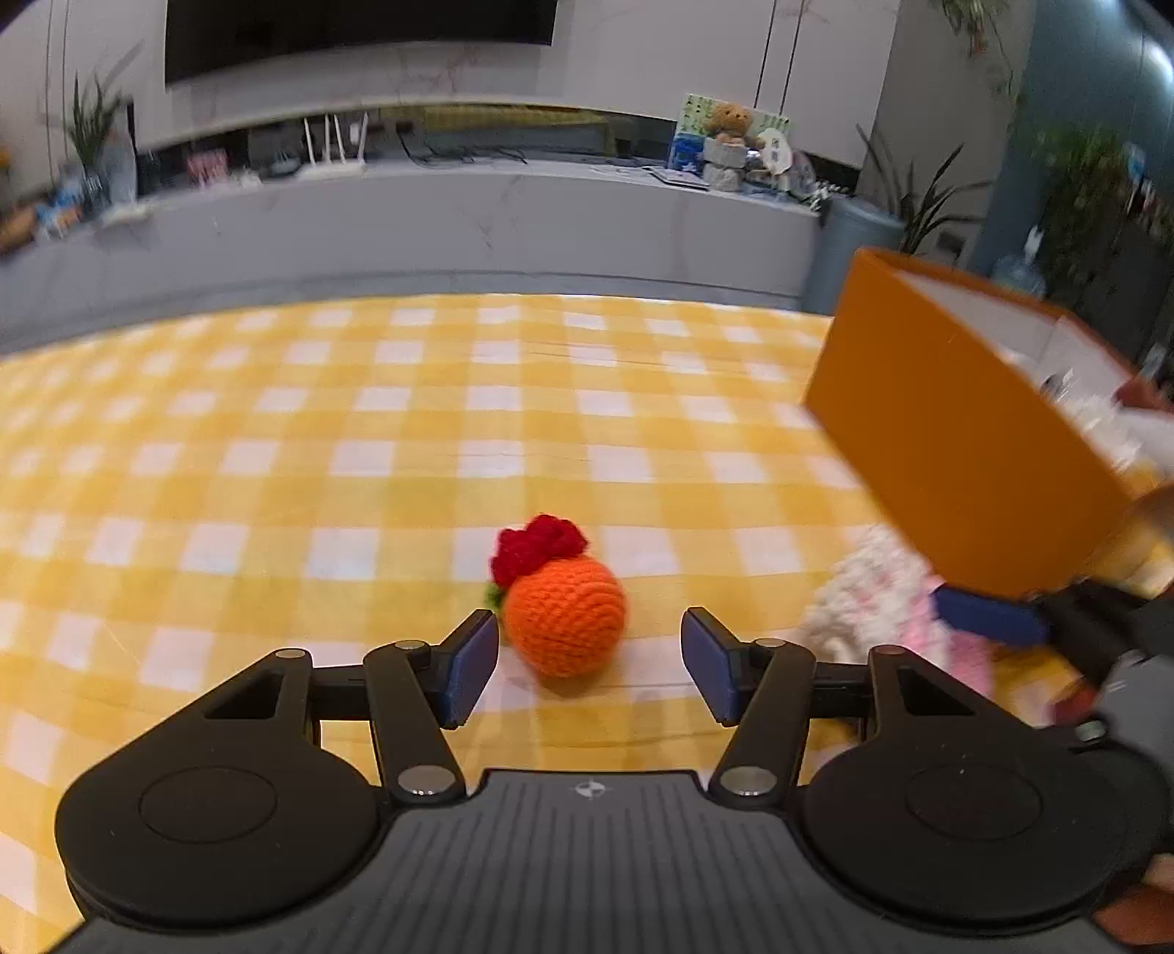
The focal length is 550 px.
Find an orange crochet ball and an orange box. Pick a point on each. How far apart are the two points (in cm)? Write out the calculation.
Orange crochet ball: pixel (564, 614), depth: about 16.5 cm
Orange box: pixel (972, 461), depth: about 22.0 cm
Offset across the image: about 20.3 cm
Depth offset = 22.0 - 16.5 = 5.5 cm
Distance = sqrt(offset across the image^2 + depth offset^2) = sqrt(20.3^2 + 5.5^2) = 21.0 cm
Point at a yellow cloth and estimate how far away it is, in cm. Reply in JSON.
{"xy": [218, 492], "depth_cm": 22.6}
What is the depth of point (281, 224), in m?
1.219
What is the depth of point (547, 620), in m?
0.165
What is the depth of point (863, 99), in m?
1.367
